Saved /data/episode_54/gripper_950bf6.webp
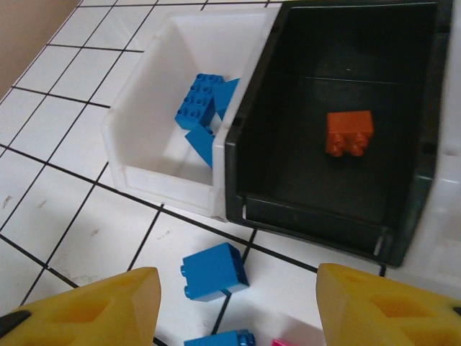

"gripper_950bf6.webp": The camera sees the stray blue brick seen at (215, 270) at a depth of 8 in.
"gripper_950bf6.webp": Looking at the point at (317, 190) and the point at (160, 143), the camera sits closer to the point at (317, 190).
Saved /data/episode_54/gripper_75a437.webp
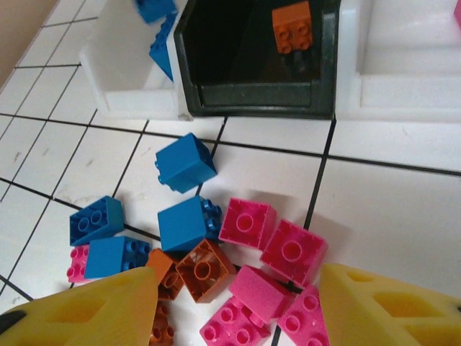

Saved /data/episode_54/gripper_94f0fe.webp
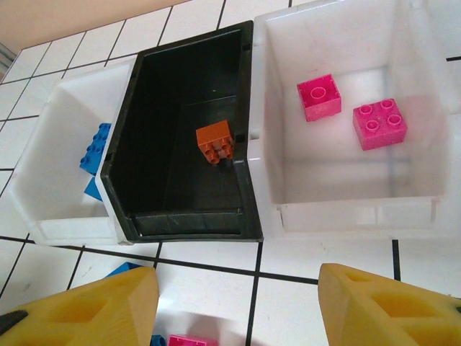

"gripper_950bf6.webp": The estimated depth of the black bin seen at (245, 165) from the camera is 8 in.
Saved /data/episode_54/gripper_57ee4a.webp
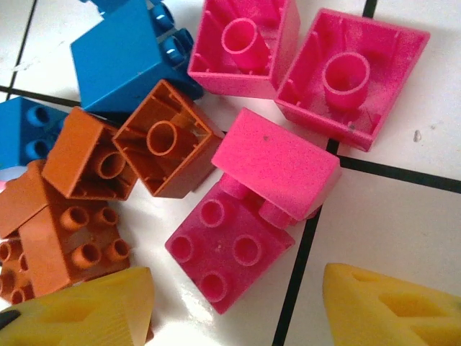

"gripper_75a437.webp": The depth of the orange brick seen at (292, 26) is 9 in.
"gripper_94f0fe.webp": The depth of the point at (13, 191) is 11 in.
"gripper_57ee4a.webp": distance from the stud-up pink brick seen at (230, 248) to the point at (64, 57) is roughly 6 in
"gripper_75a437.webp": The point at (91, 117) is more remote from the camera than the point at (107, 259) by 6 in.
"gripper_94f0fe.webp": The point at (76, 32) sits 22 in from the camera.
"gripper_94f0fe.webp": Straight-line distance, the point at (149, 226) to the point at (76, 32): 21 in.
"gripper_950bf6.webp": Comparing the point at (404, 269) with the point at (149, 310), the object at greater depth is the point at (404, 269).
